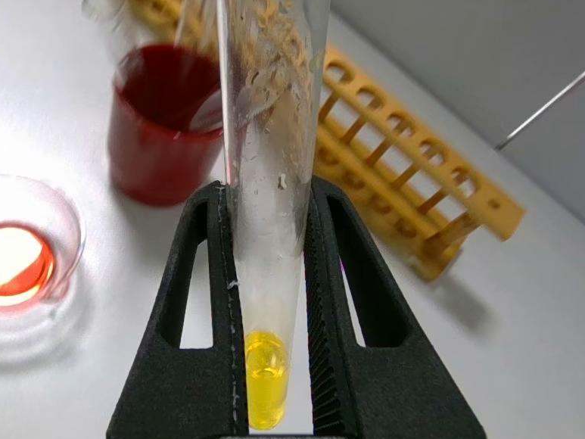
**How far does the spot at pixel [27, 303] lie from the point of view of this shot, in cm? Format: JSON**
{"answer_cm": 27.8}

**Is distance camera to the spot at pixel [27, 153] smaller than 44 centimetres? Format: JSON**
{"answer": true}

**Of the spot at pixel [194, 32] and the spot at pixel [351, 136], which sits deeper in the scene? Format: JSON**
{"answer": "spot at pixel [351, 136]"}

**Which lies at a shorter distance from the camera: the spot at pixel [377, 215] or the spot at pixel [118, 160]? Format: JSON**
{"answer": "spot at pixel [118, 160]"}

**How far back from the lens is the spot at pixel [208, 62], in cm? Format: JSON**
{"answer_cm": 31.6}

